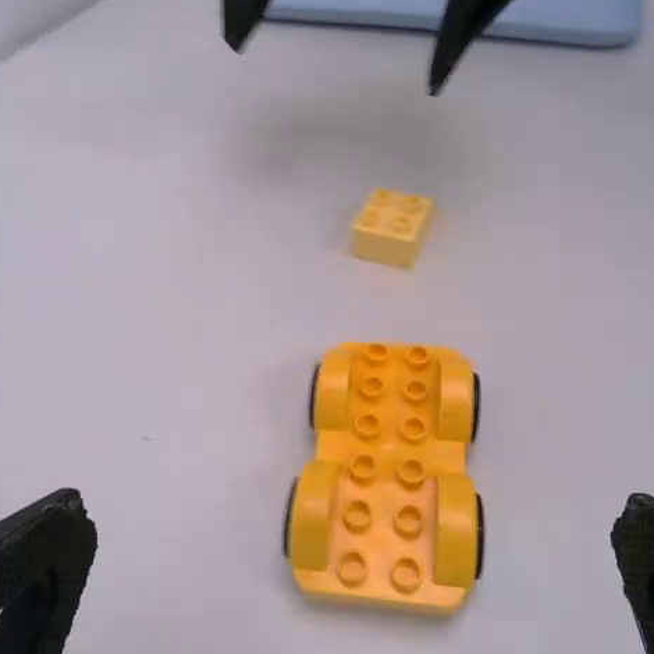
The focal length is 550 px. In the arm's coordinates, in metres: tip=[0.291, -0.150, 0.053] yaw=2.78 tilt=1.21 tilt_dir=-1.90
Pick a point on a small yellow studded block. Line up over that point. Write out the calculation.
Small yellow studded block: pixel (390, 228)
Going straight down, the gripper lands at: (380, 652)
Error right in the picture: about 0.013 m
Error up in the picture: about 0.174 m
Picture right, in the arm's axes = (cos(yaw), sin(yaw)) = (cos(2.78), sin(2.78)) = (-0.935, 0.354)
Picture up, in the arm's axes = (-sin(yaw), cos(yaw)) = (-0.354, -0.935)
Move = error right * picture right + error up * picture up = 0.013 * (-0.935, 0.354) + 0.174 * (-0.354, -0.935) = (-0.074, -0.158) m
Target = tip + move = (0.291, -0.150) + (-0.074, -0.158) = (0.217, -0.308) m
Distance to move = sqrt((-0.074)^2 + (-0.158)^2) = 0.174 m
Lined up already (within 0.02 m)? 0.174 >= 0.02, so no
